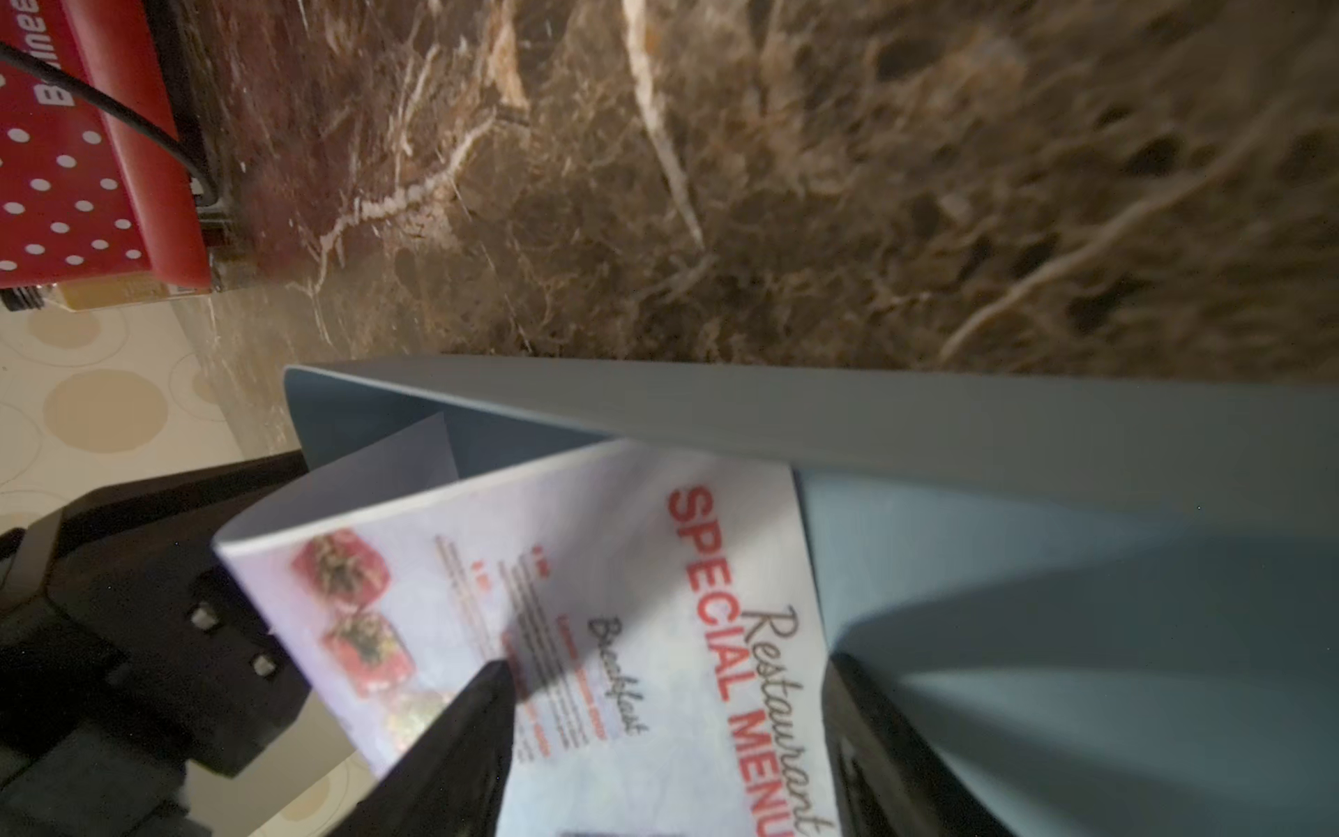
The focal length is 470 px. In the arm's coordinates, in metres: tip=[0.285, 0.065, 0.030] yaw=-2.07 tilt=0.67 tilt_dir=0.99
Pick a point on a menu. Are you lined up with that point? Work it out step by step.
Menu: pixel (611, 565)
Going straight down, the gripper lands at: (669, 683)
Offset right in the picture ≈ -0.011 m
Offset up in the picture ≈ 0.026 m
Picture right, in the arm's axes = (cos(yaw), sin(yaw)) = (cos(-2.07), sin(-2.07)) = (-0.479, -0.878)
Picture up, in the arm's axes = (-sin(yaw), cos(yaw)) = (0.878, -0.479)
Move = offset right * picture right + offset up * picture up = -0.011 * (-0.479, -0.878) + 0.026 * (0.878, -0.479) = (0.028, -0.003) m
Goal = tip + move = (0.285, 0.065) + (0.028, -0.003) = (0.313, 0.062) m
Length of the move = sqrt(0.028^2 + (-0.003)^2) = 0.028 m
Lined up (within 0.02 m)? 0.028 >= 0.02, so no
